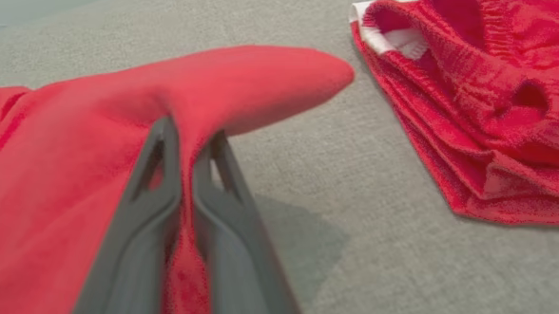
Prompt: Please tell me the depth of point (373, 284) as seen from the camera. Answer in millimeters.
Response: 189 mm

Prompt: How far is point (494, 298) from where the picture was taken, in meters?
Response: 0.185 m

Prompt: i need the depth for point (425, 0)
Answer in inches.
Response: 9.5 in

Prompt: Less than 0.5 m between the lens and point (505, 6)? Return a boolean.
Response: true

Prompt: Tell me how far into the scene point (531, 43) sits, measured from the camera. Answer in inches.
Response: 9.5 in

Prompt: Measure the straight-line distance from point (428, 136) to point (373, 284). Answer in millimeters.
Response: 71 mm

